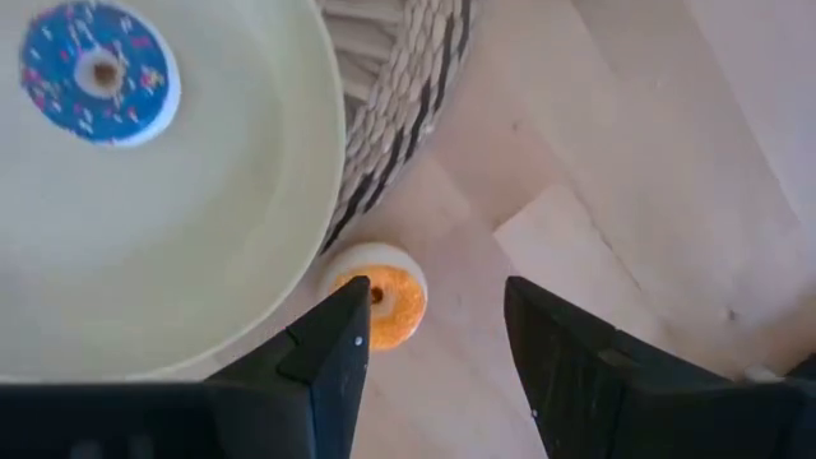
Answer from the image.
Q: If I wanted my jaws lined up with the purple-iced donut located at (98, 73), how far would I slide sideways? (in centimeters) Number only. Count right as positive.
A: -12.2
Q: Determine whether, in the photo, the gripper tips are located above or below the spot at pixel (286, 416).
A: above
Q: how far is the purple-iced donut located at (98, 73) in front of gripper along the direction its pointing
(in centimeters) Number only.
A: 6.0
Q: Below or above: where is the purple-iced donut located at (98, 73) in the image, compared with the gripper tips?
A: above
